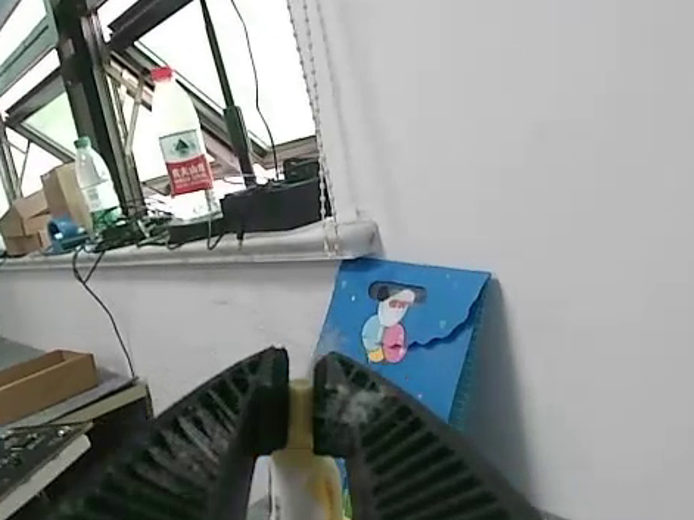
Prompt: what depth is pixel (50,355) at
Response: About 1378 millimetres.

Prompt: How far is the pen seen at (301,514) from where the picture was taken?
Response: About 127 millimetres.

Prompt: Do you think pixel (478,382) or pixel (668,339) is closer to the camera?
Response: Pixel (668,339).

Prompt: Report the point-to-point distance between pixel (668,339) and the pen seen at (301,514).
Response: About 403 millimetres.

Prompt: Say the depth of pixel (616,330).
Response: About 485 millimetres.

